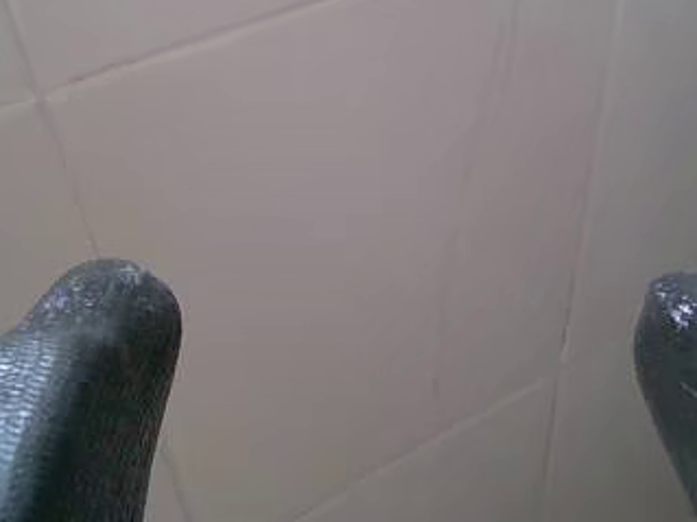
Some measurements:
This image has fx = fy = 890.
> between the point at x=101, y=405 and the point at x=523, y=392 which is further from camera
The point at x=523, y=392 is deeper.
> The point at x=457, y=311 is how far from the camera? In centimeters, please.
About 38.9 centimetres.
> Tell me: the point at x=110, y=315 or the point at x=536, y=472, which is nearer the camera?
The point at x=110, y=315 sits closer.
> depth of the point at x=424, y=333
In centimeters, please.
Approximately 38.6 centimetres.
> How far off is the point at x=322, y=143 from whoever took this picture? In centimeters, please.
The camera is 29.1 centimetres from the point at x=322, y=143.
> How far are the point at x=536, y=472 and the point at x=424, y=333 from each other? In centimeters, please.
Around 18.3 centimetres, point to point.
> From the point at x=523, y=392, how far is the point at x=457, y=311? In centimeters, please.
I get 9.5 centimetres.
